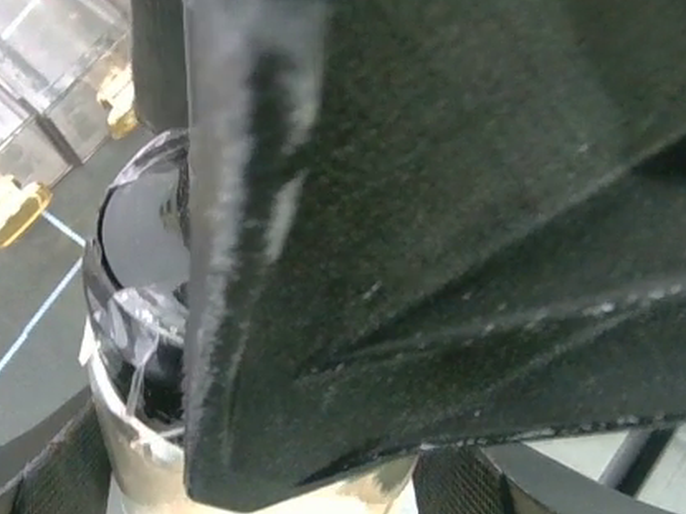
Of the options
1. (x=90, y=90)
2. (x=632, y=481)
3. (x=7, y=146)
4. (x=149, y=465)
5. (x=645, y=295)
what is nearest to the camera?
(x=645, y=295)

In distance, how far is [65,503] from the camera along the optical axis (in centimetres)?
9.8

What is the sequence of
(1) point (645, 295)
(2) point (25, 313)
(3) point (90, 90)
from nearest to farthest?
(1) point (645, 295), (3) point (90, 90), (2) point (25, 313)

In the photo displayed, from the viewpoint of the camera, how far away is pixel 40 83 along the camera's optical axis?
33.8cm

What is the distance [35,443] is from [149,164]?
1.91 inches

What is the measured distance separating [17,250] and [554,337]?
0.324m

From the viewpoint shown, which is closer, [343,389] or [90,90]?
[343,389]

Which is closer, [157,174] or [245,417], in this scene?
[245,417]

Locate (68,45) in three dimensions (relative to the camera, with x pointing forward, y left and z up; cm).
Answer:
(34.4, 14.7, 11.3)

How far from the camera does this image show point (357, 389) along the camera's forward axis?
0.207 feet

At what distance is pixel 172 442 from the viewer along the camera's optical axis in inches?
3.49

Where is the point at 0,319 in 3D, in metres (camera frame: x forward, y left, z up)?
(0.314, 0.175, -0.031)

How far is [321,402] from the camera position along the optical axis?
0.212ft

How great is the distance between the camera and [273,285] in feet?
0.165

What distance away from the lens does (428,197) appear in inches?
1.90

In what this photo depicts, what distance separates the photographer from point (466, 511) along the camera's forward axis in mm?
101

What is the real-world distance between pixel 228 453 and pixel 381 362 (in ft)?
0.068

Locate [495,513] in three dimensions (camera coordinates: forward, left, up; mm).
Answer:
(89, -21, -35)

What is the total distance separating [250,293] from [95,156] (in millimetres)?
316

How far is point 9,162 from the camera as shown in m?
0.282

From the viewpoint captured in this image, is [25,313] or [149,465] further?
[25,313]

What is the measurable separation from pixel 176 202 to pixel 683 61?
0.068 m
